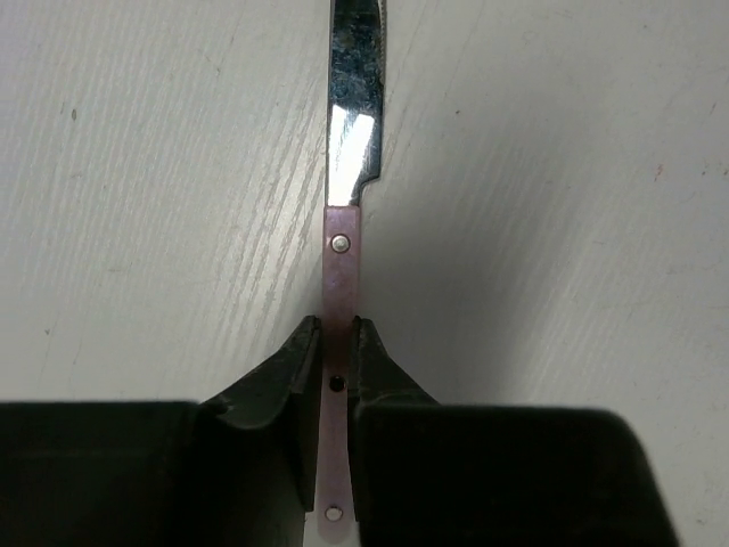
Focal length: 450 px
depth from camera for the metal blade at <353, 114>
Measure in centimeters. 13.7 cm
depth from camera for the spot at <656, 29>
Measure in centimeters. 13.4 cm
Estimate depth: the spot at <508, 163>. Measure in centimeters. 14.1 cm
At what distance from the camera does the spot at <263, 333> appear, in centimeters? 15.0 cm
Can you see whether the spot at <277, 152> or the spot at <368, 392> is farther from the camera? the spot at <277, 152>
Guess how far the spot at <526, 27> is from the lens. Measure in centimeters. 13.5 cm
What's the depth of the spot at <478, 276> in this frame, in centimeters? 14.5 cm
